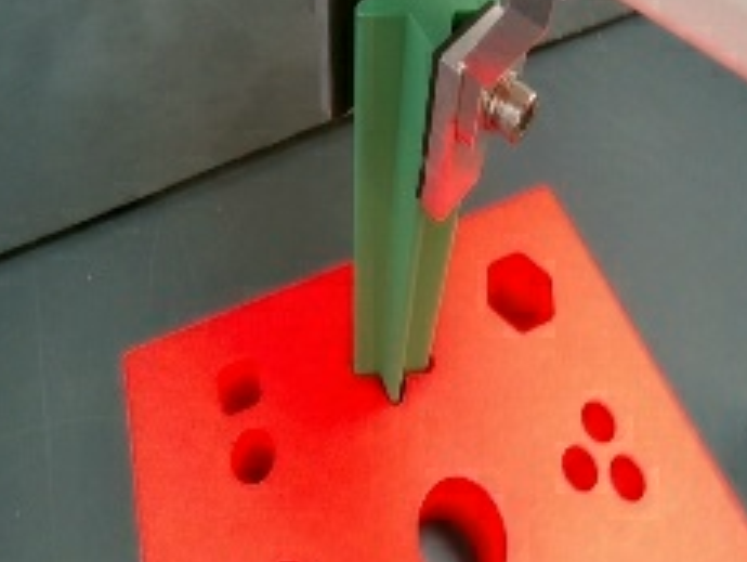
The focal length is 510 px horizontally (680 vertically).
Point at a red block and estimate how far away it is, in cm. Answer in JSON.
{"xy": [595, 514], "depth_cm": 20.6}
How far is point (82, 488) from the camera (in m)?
0.25
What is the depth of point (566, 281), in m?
0.26
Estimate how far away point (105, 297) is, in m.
0.31
